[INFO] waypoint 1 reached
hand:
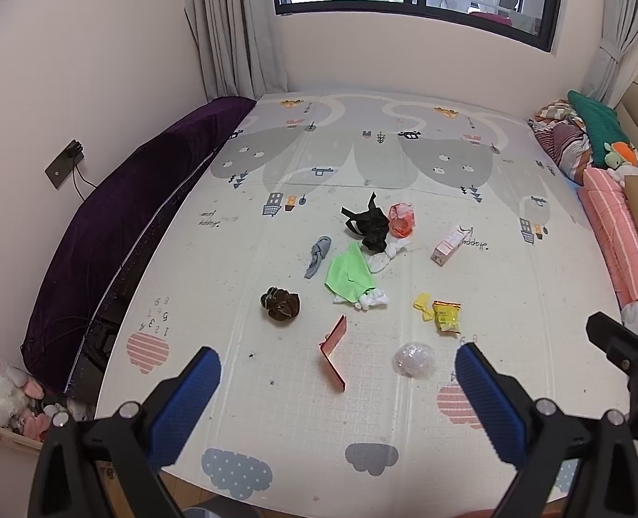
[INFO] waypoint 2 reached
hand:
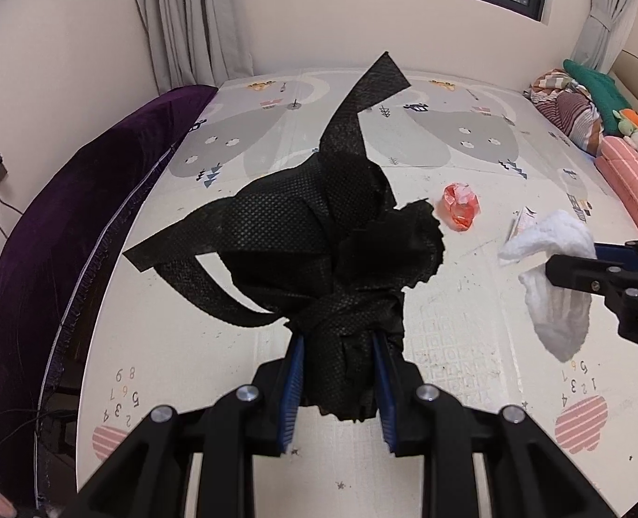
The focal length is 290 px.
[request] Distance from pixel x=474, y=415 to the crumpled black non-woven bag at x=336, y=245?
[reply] Roughly 2.9 inches in a straight line.
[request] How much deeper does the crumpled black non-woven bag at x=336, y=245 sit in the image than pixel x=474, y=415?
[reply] 1.6 inches behind.
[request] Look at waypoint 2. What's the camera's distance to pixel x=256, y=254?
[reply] Pixel x=256, y=254 sits about 4.1 inches away.
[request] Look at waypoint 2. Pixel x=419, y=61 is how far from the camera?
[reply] It's about 42.5 inches away.
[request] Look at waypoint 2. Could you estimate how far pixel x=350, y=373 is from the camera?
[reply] The camera is 4.0 inches from pixel x=350, y=373.
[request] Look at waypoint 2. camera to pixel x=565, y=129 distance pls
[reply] It's roughly 31.9 inches from the lens.
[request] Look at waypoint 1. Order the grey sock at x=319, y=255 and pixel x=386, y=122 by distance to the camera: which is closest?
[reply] The grey sock at x=319, y=255, by the look of it.
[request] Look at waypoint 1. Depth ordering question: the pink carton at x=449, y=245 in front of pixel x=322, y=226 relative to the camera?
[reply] yes
